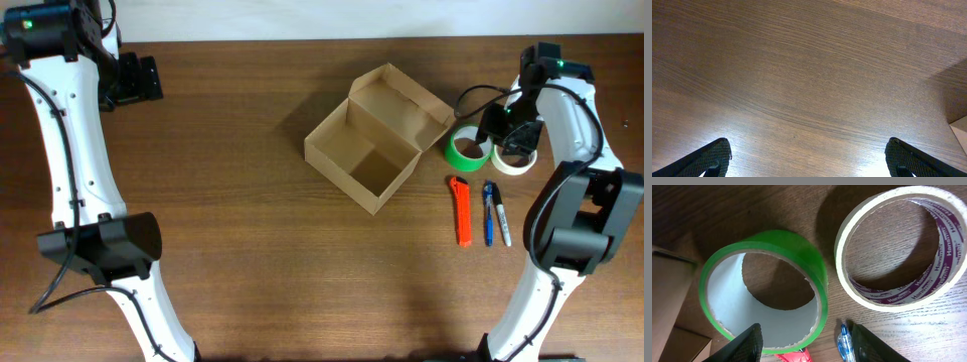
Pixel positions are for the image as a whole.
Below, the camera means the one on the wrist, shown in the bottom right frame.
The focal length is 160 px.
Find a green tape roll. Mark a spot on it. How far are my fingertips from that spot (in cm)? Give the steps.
Where the fingertips would meet: pixel (807, 331), depth ≈ 9.5 cm
Green tape roll: pixel (765, 288), depth ≈ 16.0 cm
Ahead = object depth - fingertip depth = 16.0 - 9.5 = 6.5 cm
Right of the fingertips ≈ -4.3 cm
Down from the fingertips ≈ -2.0 cm
Straight-line distance = √(ahead² + right² + down²) = √(6.5² + (-4.3)² + (-2.0)²) = 8.0 cm
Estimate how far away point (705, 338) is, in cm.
19.4
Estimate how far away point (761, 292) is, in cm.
16.3
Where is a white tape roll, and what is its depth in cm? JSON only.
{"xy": [903, 249], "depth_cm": 13.2}
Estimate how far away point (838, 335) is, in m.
0.175
